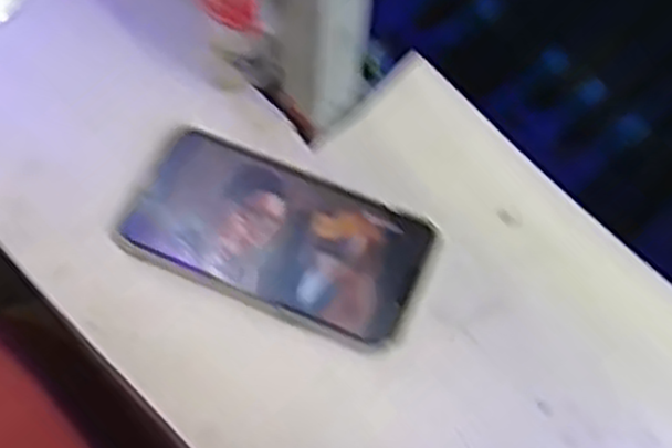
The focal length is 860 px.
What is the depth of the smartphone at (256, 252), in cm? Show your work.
Opposite edges: (141, 180), (414, 294)
Actual size across the line of sight ≈ 15.9 cm
Apparent size = √((414 − 141)² + (294 − 180)²) = 296 px
Distance from the camera = focal length × actual size / apparent size = 860 × 15.9 / 296 = 46.2 cm
